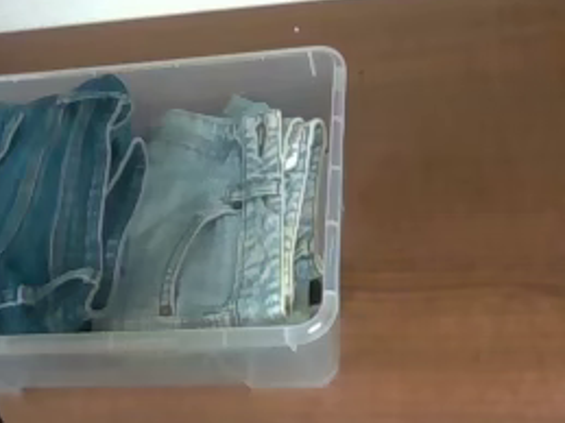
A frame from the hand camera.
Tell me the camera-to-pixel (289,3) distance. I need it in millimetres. 880 mm
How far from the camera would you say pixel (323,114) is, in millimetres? 636 mm
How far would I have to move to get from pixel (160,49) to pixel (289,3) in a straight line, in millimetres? 171 mm
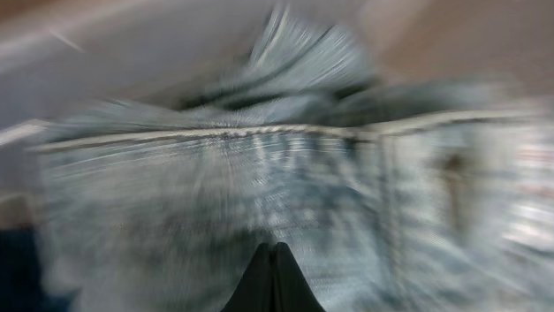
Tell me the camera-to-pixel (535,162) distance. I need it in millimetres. 205 mm
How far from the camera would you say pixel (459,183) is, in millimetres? 208 mm
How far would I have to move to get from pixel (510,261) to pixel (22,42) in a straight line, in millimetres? 403 mm
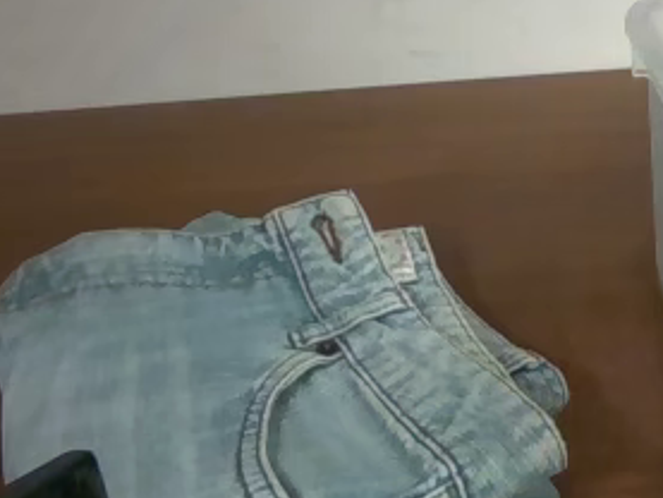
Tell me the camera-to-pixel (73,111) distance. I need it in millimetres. 671 mm
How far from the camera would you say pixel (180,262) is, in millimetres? 370 mm
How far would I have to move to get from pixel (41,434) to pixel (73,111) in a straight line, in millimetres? 415 mm
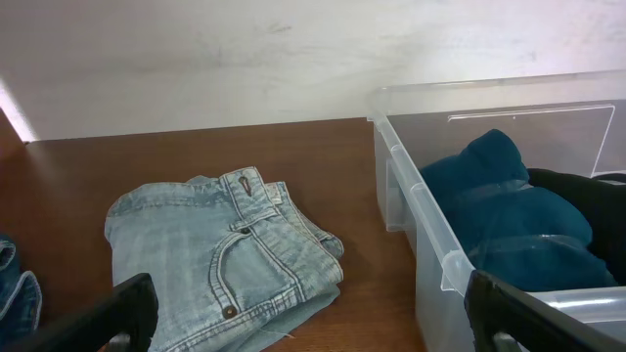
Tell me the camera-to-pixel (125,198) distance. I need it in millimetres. 343 mm
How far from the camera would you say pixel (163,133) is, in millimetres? 617 mm
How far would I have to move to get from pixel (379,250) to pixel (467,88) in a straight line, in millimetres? 199 mm
